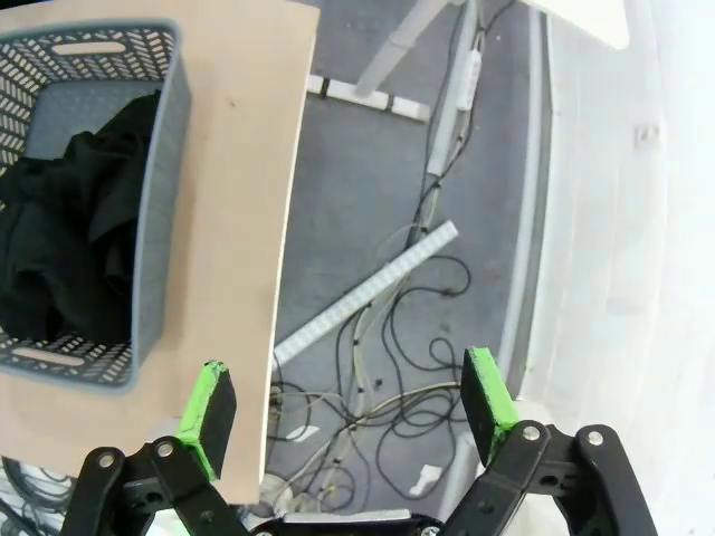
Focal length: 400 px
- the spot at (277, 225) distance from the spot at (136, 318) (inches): 7.2
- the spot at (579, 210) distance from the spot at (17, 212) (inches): 58.1
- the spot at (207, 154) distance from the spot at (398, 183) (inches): 40.9
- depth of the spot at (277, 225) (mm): 411
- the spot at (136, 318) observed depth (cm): 27.1
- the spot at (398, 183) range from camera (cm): 136.6
